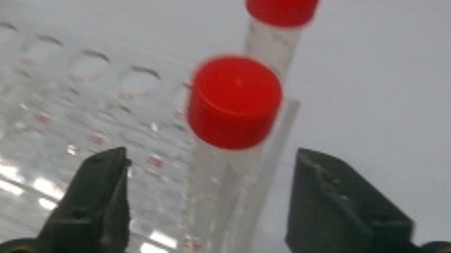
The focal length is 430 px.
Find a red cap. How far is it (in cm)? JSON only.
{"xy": [236, 87], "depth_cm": 9.4}
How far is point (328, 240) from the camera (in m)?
0.083
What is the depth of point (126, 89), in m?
0.174
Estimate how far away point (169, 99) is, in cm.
17.0
